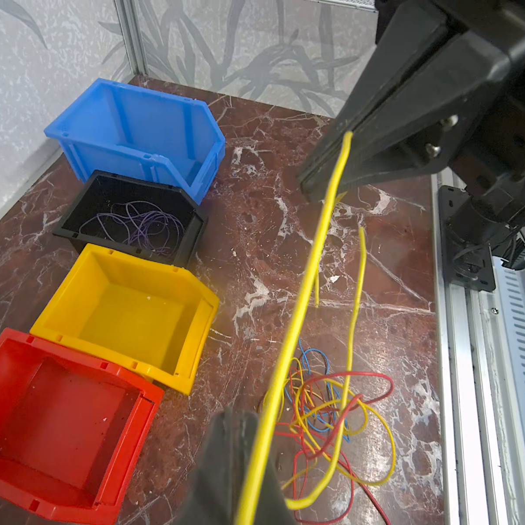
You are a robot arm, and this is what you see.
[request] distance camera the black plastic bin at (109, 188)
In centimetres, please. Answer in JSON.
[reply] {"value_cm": 46.8}
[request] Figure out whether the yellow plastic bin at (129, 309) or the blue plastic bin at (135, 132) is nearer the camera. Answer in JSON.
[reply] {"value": "yellow plastic bin"}
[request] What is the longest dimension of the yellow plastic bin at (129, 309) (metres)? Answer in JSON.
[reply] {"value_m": 0.183}
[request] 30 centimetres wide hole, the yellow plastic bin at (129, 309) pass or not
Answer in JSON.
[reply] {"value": true}
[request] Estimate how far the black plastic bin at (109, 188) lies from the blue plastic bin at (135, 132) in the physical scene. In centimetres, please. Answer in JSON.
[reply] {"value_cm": 16.8}
